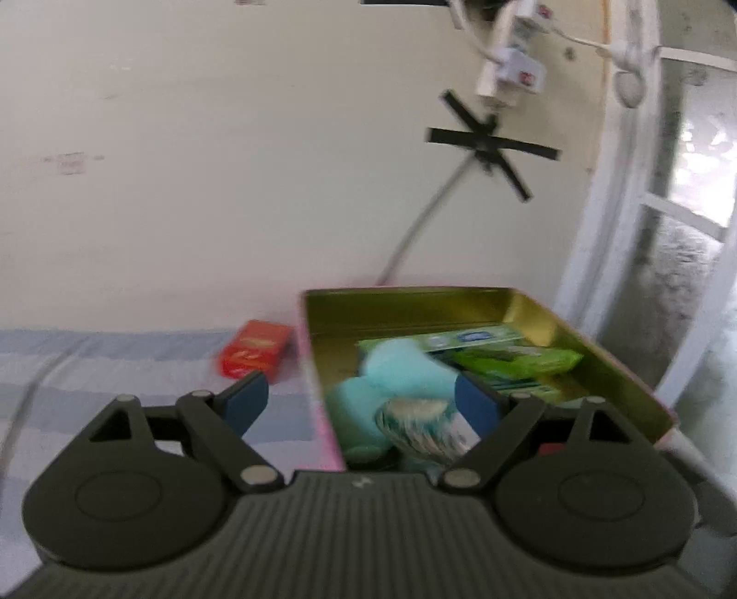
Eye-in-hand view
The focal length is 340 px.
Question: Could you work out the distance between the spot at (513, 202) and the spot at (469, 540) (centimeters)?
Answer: 50.1 cm

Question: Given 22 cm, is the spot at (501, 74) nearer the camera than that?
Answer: no

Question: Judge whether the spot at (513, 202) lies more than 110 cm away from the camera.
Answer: no

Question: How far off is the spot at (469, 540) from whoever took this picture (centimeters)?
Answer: 4.4 cm

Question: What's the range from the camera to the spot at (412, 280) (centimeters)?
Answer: 47.0 cm

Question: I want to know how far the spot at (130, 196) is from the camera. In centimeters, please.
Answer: 30.7 cm

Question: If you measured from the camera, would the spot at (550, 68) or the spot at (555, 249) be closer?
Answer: the spot at (550, 68)

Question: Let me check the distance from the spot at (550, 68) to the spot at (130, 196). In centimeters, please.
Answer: 59.1 cm

